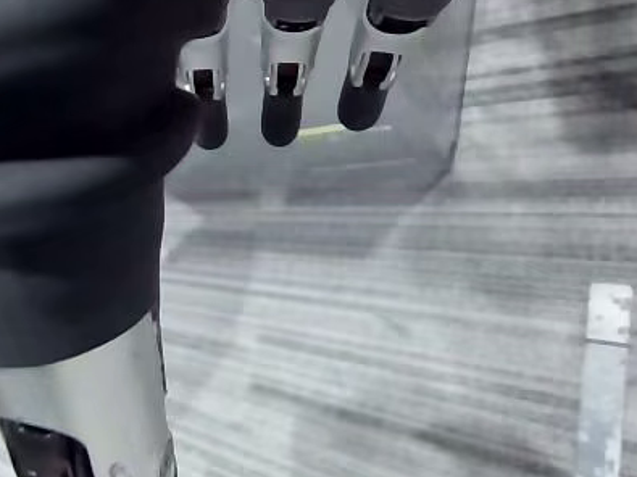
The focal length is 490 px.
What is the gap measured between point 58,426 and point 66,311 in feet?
0.092

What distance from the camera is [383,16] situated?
4.85 inches

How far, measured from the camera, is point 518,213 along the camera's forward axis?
61.7cm

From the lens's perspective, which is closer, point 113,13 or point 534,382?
point 113,13

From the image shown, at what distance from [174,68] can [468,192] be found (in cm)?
61.9

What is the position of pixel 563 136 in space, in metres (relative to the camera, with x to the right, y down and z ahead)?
(0.271, -0.115, 0.616)

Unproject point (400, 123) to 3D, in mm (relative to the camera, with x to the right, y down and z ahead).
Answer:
(81, -118, 527)

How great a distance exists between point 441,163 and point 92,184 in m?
0.617

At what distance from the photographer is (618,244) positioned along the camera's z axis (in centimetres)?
56.8

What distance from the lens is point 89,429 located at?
8.1 cm

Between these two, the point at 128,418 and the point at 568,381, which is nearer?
the point at 128,418

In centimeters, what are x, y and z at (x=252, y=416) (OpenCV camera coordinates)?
(-9.9, 26.4, 70.9)

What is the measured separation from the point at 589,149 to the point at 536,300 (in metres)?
0.177

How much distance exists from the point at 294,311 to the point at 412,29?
1.999 ft

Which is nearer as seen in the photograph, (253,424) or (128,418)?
(128,418)

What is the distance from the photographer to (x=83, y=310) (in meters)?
0.066

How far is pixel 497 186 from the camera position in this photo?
24.97 inches

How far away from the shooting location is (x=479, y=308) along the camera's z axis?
610 mm

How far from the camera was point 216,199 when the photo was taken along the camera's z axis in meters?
0.828

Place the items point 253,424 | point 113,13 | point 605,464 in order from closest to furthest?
point 113,13
point 605,464
point 253,424

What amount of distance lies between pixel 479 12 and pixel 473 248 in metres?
0.318

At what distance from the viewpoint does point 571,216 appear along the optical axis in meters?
0.592

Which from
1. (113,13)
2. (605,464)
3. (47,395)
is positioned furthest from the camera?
(605,464)
